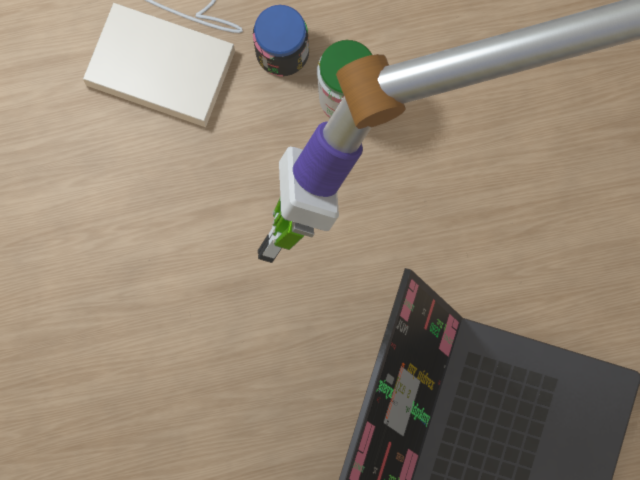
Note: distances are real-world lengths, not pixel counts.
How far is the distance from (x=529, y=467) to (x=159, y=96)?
0.633 metres

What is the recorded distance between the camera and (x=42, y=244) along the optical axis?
2.533 meters

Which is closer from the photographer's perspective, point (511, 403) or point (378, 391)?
point (378, 391)

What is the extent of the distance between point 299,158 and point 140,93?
434 mm

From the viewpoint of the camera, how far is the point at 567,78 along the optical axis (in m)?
2.565

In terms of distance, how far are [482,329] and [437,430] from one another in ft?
0.437

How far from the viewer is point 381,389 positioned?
90.60 inches

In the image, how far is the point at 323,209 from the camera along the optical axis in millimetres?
2159

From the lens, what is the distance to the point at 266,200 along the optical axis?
2.540 meters

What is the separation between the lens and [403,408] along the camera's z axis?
2376mm

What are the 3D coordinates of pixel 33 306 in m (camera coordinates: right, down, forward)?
(-0.347, 0.081, 2.518)

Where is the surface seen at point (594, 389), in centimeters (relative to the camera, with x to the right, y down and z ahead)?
(32.7, 17.8, 247.3)

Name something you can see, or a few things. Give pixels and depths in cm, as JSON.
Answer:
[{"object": "jar", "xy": [281, 40], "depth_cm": 248.3}]

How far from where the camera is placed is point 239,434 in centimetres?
248.2

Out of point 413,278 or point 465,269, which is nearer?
point 413,278

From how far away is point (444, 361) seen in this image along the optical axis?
2467 mm

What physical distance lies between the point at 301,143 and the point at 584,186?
0.350 m

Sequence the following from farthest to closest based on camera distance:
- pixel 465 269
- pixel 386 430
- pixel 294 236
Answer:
pixel 465 269
pixel 386 430
pixel 294 236
